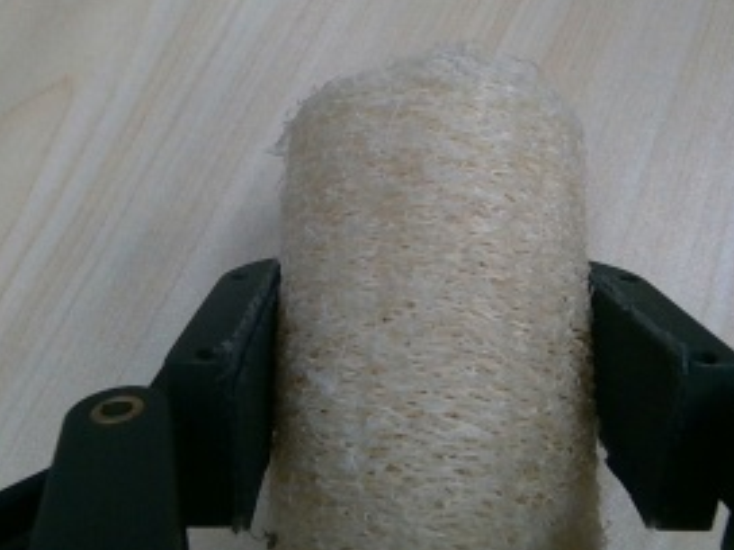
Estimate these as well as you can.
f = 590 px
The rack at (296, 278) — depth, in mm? rack not found
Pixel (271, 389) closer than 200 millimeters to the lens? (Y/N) Y
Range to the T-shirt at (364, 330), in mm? not in this picture
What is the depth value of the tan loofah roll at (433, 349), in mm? 67 millimeters
